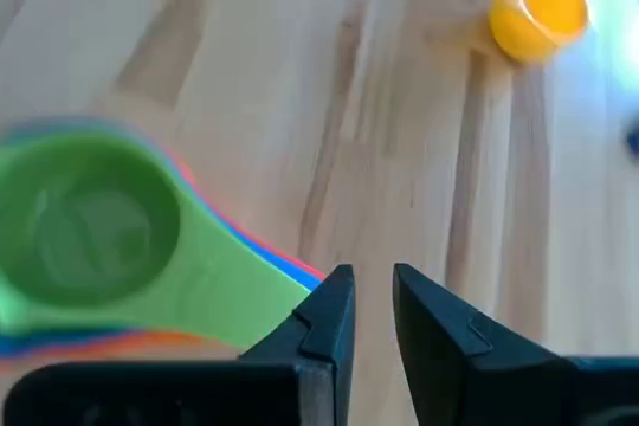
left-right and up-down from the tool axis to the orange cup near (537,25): Right: 0.130 m / up: 0.087 m.
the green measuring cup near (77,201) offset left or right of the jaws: Left: 0.117 m.
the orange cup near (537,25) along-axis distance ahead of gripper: 0.206 m.
